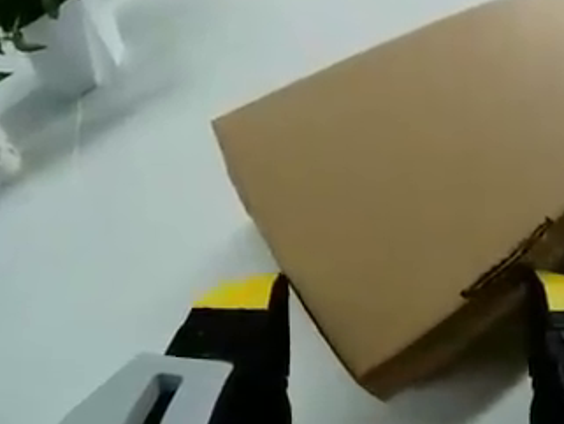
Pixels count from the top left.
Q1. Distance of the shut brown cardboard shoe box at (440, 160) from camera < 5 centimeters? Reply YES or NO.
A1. NO

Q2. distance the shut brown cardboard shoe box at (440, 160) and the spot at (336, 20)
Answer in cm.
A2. 34.2 centimeters

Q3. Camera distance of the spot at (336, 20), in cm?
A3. 40.1 centimeters

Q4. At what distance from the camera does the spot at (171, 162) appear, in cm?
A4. 33.0 centimeters

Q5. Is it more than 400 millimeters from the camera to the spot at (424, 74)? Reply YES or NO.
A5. NO

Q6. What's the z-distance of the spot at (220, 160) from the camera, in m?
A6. 0.315 meters

